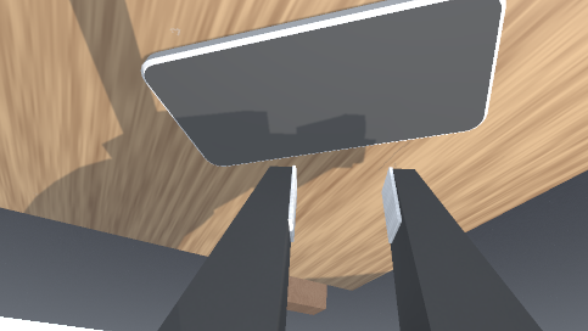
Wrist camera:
Input: How much lateral travel brings the tool tip in line with point (306,151) in cm? Positive means right.
Output: -1.6
Input: Is the pointing axis of your fingers within 4.1 centimeters of the phone at (337,77)?
Output: Yes
Input: Along the approach axis only, how far from the fingertips to the phone at (337,77) in cm?
Output: 4.0
Input: Does the hand's line of travel pass point (152,164) at a distance of 5 centimeters or less?
Output: No
Input: Point (306,151): still ahead of the fingertips after they advance 2 centimeters in the direction they face?
Output: Yes
